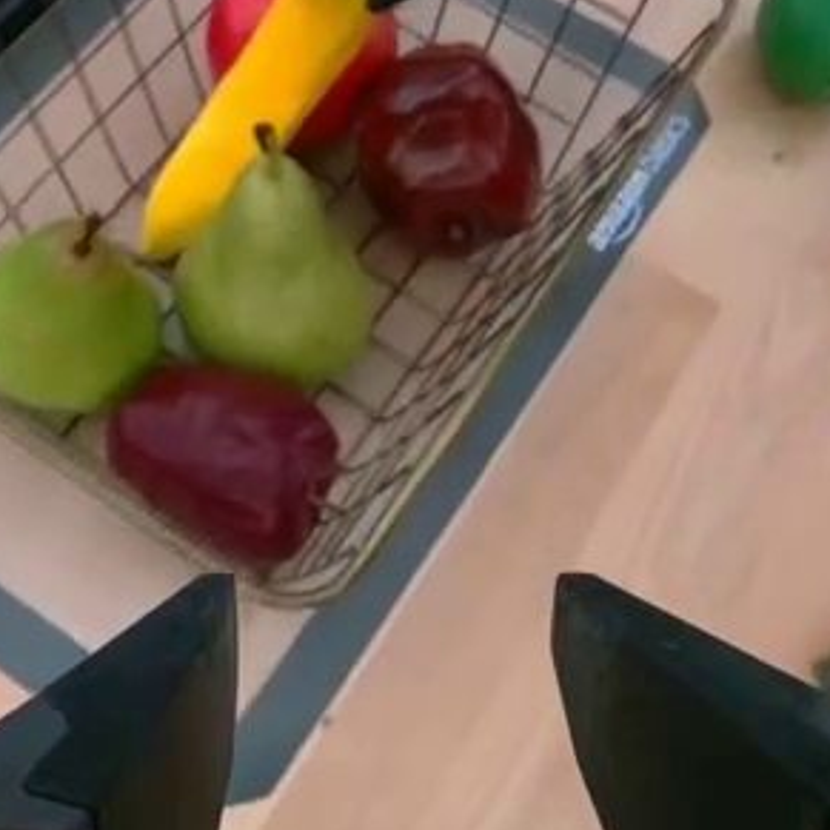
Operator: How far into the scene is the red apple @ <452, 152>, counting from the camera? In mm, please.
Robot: Somewhere near 354 mm.
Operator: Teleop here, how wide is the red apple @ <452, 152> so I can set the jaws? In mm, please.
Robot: 68 mm or so.
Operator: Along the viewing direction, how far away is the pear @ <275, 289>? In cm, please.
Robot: 33.9 cm.
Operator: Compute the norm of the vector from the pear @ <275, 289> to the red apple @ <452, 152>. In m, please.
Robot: 0.088 m
